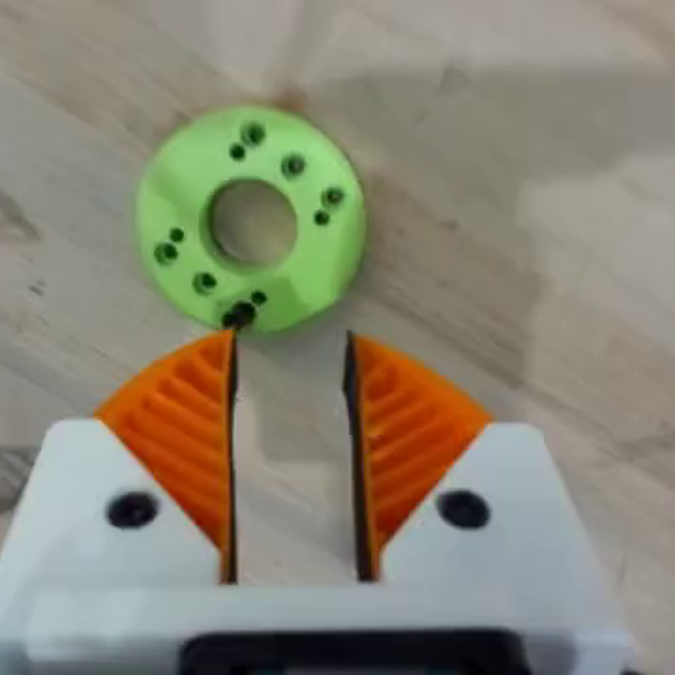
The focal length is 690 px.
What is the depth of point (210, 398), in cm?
14.7
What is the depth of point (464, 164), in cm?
26.3
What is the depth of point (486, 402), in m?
0.286
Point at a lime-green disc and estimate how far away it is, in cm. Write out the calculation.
Pixel: (246, 143)
Edges: (137, 219), (364, 219)
Span in the image = 364 - 137 = 227 px
True span ≈ 8.6 cm
Depth = focal length · true span / span in the image = 690 · 8.6 / 227 = 26.1 cm
